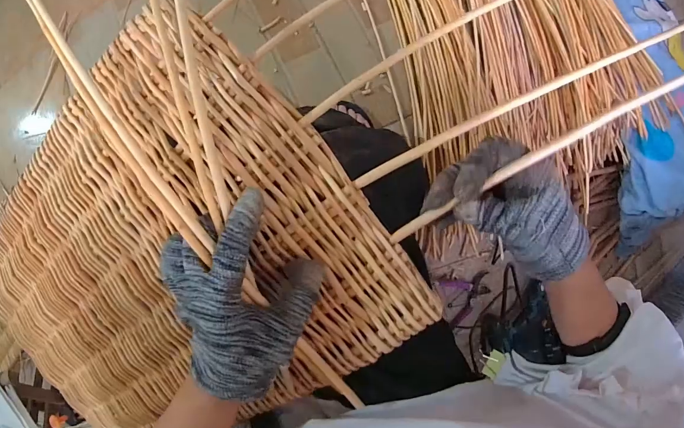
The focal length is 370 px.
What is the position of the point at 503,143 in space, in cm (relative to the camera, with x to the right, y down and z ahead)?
(10.7, -4.4, 22.1)

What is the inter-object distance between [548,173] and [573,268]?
0.07 meters

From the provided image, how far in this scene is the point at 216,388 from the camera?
0.22 meters

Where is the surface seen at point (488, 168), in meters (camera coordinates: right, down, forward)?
(0.096, -0.028, 0.222)

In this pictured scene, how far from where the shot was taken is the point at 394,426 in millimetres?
237

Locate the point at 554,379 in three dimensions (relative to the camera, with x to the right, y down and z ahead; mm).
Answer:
(194, 145, 262)

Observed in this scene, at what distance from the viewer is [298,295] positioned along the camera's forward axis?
0.24 meters

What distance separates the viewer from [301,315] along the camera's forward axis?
23.4 centimetres

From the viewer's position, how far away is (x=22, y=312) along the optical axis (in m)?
0.31

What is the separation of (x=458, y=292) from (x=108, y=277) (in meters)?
0.66

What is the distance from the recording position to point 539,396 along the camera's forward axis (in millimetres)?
265

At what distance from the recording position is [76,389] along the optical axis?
0.34 m

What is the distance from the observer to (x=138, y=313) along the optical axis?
29.1cm

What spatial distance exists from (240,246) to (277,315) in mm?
55

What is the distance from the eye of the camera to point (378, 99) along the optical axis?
0.71 m
